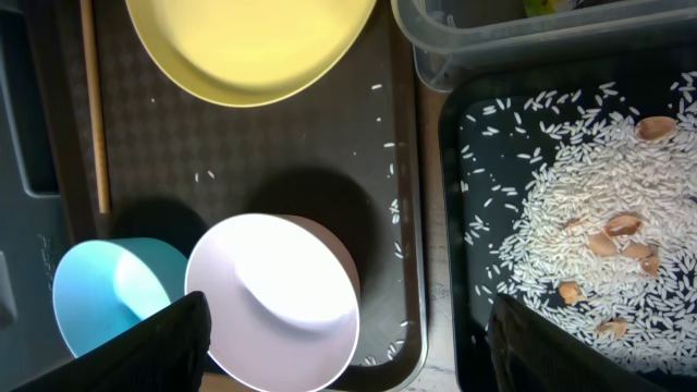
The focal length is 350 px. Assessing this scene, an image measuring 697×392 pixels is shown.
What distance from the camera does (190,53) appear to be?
0.251 meters

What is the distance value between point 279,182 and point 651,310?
236mm

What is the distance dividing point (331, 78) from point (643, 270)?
210 millimetres

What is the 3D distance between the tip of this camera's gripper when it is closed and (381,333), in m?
0.165

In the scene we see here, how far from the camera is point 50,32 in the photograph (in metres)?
0.285

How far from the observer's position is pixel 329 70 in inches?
8.91

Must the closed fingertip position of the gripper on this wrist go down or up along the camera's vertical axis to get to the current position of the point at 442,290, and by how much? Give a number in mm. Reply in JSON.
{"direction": "down", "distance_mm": 26}

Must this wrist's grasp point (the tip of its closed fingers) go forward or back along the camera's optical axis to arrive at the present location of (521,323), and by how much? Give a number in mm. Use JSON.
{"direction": "back", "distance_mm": 18}

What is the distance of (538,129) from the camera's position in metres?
0.198

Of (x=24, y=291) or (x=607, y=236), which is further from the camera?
(x=24, y=291)

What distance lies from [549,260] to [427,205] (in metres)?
0.077

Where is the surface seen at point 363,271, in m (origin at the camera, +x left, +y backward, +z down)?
(-0.012, -0.243, 0.053)

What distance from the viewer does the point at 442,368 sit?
0.236 meters

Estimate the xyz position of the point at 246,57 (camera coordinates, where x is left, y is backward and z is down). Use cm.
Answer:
(6.7, -24.0, -9.4)

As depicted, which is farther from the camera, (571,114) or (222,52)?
(222,52)

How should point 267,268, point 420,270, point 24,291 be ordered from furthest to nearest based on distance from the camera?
point 24,291
point 267,268
point 420,270

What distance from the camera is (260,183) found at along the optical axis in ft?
0.836

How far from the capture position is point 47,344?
0.297 m

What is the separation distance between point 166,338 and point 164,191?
0.238 meters

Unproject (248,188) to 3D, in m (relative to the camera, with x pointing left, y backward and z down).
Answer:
(0.070, -0.258, -0.004)

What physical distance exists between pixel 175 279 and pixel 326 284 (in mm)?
107

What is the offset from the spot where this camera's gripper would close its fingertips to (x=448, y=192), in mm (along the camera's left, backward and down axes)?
(-62, -118, -36)

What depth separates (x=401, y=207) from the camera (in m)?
0.227

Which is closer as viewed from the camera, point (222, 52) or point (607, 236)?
point (607, 236)

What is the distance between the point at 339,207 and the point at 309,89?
0.263 feet

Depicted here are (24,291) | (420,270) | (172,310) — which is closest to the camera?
(172,310)

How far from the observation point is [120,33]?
0.270 metres
